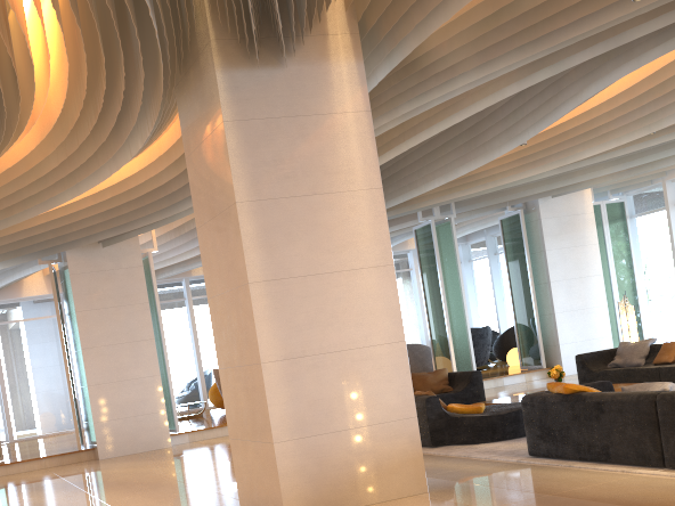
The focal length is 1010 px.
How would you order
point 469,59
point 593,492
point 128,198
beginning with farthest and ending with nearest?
1. point 128,198
2. point 469,59
3. point 593,492

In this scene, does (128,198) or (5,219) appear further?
(128,198)

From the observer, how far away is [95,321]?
16.7 meters

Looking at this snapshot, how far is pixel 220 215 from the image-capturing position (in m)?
8.25

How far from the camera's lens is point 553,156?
16050 millimetres

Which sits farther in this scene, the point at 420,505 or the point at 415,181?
the point at 415,181

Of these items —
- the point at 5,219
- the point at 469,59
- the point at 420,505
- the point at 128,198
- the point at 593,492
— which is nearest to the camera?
the point at 593,492

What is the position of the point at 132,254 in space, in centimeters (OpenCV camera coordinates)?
(-347, 3, 1714)

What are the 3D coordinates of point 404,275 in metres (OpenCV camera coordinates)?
(1.79, 0.62, 27.56)

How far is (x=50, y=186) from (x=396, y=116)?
4396 mm

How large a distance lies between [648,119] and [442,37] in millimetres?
5688

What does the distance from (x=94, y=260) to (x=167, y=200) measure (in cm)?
318

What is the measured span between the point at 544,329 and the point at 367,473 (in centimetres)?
1314

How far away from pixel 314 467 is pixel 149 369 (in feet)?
31.7

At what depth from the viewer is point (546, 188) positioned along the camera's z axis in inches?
748

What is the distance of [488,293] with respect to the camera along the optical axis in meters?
27.4

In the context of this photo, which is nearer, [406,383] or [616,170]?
[406,383]

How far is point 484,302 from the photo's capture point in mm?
27715

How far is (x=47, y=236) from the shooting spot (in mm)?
16126

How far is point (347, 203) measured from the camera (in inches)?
322

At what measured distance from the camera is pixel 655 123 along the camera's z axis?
1424 cm

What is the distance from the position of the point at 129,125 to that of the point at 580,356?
8.61 metres

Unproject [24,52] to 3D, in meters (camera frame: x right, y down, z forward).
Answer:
(-2.90, -1.84, 9.53)
